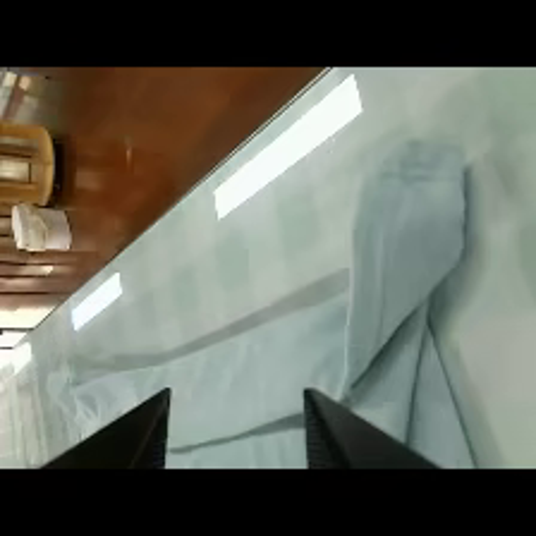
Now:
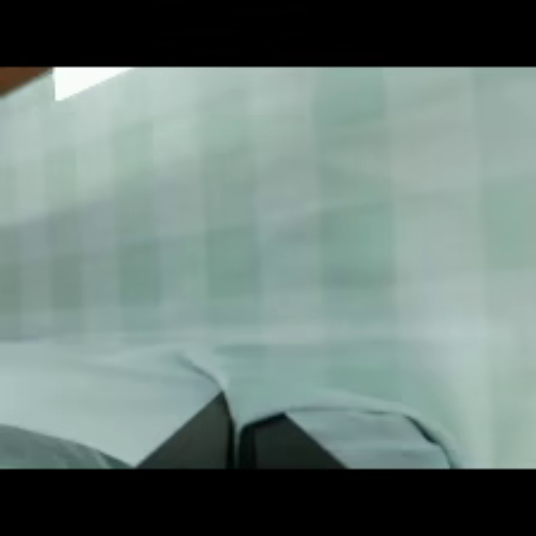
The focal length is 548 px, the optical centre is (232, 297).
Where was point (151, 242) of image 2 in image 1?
[256, 318]
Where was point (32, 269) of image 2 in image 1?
[171, 355]
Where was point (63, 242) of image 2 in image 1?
[191, 329]
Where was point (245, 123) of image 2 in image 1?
[314, 202]
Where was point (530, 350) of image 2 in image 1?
out of view
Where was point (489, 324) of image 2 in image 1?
out of view
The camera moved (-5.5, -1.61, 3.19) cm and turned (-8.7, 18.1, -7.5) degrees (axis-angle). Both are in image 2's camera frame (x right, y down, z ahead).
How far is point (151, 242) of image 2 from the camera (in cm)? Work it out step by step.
Match in image 1: (256, 318)
Lens distortion: small
With the camera's turn undone = (256, 318) rotated by (8.7, -18.1, 7.5) degrees = (81, 225)
Parallax in x = 81 - 151 = -70 px
Pixels from centre = 81 - 232 = -151 px
Depth = (focal length · move right - pixels from centre · move ahead) / parallax = (548 · (-5.5) - (-151) · 3.19) / (-70) = (-3014 - (-481.69)) / (-70) = -2532.31 / (-70) = 36.2 cm
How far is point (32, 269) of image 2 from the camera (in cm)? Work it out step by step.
Match in image 1: (171, 355)
Lens distortion: small
With the camera's turn undone = (171, 355) rotated by (8.7, -18.1, 7.5) degrees = (-19, 251)
Parallax in x = -19 - 32 = -51 px
Pixels from centre = -19 - 232 = -251 px
Depth = (focal length · move right - pixels from centre · move ahead) / parallax = (548 · (-5.5) - (-251) · 3.19) / (-51) = (-3014 - (-800.69)) / (-51) = -2213.31 / (-51) = 43.4 cm
